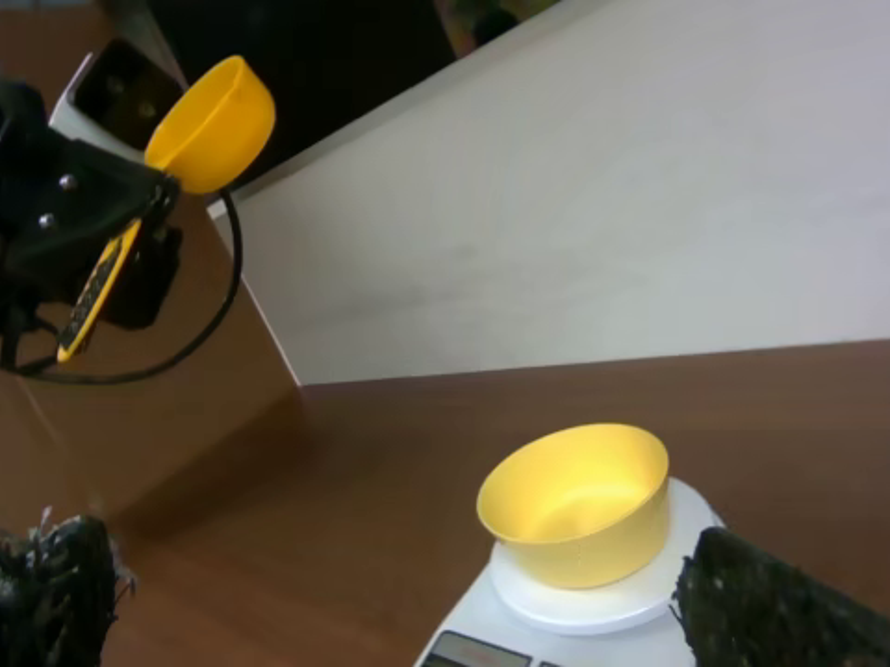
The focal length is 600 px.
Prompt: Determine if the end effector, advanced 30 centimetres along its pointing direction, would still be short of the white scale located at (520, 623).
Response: No.

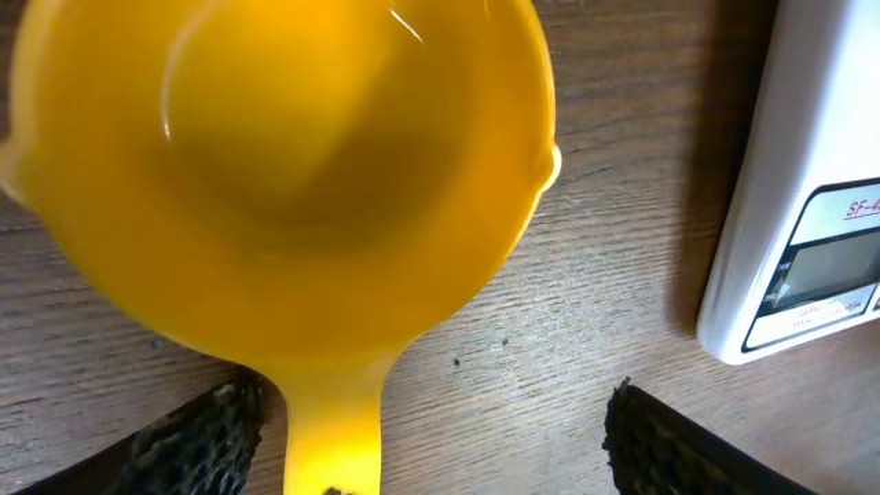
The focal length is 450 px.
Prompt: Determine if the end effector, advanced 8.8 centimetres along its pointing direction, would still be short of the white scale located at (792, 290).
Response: No.

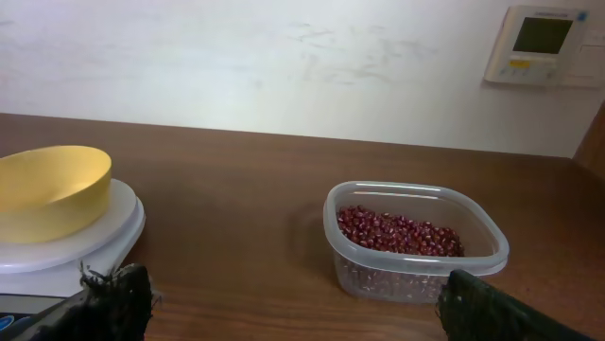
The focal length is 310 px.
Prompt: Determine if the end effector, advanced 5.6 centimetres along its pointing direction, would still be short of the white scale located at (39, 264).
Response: Yes.

